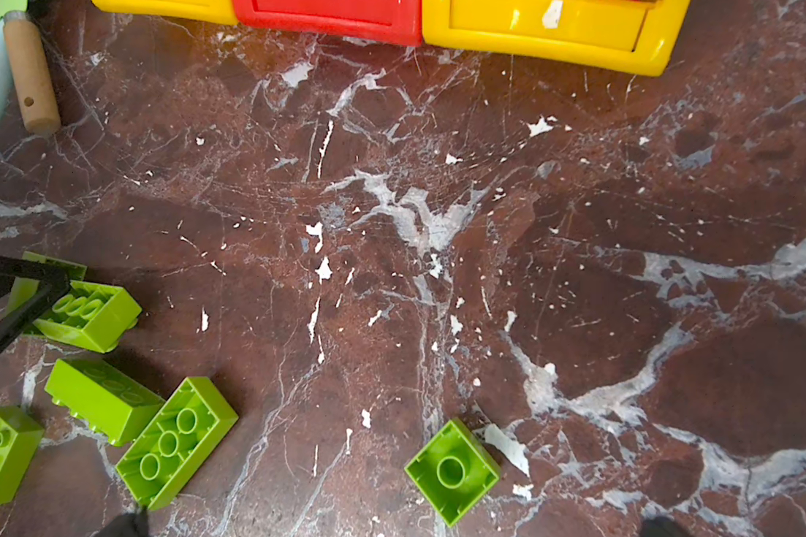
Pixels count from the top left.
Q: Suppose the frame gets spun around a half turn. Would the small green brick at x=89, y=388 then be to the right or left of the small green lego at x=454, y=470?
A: right
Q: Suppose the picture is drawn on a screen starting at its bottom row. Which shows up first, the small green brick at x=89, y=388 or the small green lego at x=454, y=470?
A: the small green lego
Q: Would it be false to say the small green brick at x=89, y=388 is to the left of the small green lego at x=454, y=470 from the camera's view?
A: no
